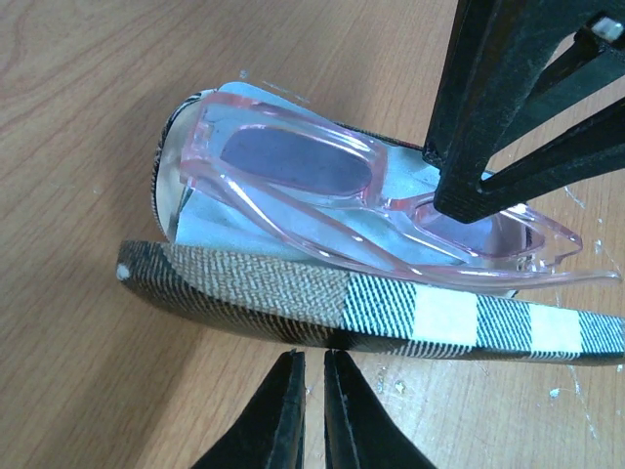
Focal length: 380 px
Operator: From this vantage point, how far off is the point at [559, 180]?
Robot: 10.5 centimetres
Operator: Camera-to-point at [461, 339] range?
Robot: 7.8 centimetres
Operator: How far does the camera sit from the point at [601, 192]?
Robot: 24.8 centimetres
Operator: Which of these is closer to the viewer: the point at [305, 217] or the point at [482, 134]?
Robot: The point at [482, 134]
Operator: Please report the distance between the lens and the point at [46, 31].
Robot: 13.8 centimetres
